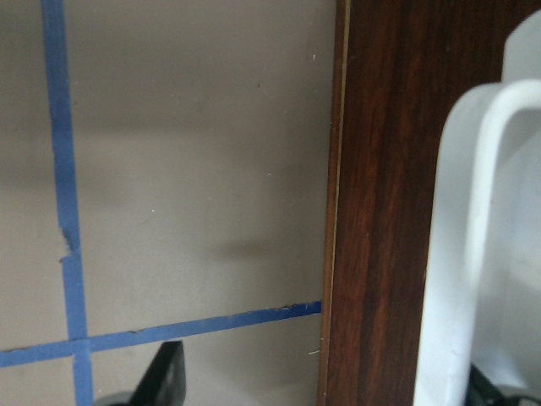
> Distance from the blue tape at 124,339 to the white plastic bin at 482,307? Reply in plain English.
Around 0.195 meters.
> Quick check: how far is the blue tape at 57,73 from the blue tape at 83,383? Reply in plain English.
Approximately 0.175 meters.
